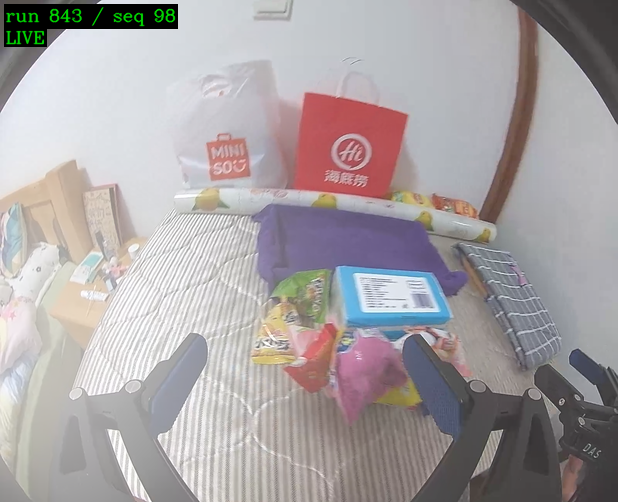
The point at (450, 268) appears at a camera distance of 46 centimeters.
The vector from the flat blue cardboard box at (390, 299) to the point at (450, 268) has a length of 28 centimeters.
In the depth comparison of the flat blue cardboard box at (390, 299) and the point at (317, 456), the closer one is the point at (317, 456).
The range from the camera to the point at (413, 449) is 19 centimeters.
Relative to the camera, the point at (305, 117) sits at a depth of 41 centimeters.
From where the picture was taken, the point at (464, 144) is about 54 centimeters away.
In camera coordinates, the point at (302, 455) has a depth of 18 centimeters.
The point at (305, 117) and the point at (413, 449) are 56 centimeters apart.
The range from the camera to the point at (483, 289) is 40 centimeters.
